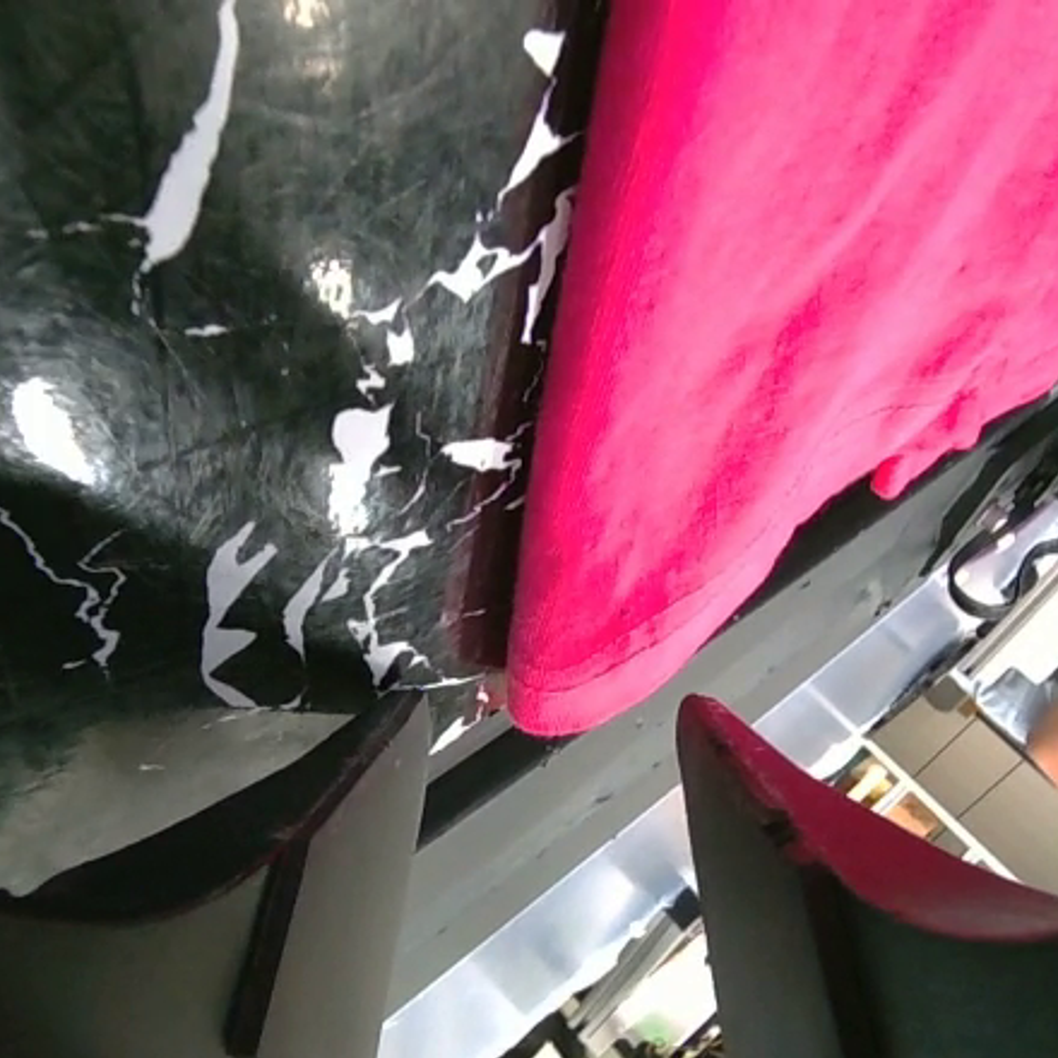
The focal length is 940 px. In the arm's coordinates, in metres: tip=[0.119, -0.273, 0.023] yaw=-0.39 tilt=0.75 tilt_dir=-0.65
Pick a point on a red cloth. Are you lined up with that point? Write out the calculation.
Red cloth: pixel (866, 215)
Where the gripper would land if lowered straight down: (517, 678)
Offset right in the image ≈ 0.067 m
Offset up in the image ≈ 0.053 m
Image right, in the arm's axes = (cos(yaw), sin(yaw)) = (cos(-0.39), sin(-0.39)) = (0.925, -0.380)
Image up, in the arm's axes = (-sin(yaw), cos(yaw)) = (0.380, 0.925)
Move = offset right × image right + offset up × image up = 0.067 × (0.925, -0.380) + 0.053 × (0.380, 0.925) = (0.082, 0.024) m
Target = tip + move = (0.119, -0.273) + (0.082, 0.024) = (0.201, -0.249) m
Distance to move = √(0.082² + 0.024²) = 0.085 m
Lined up (within 0.02 m)? 0.085 ≥ 0.02, so no
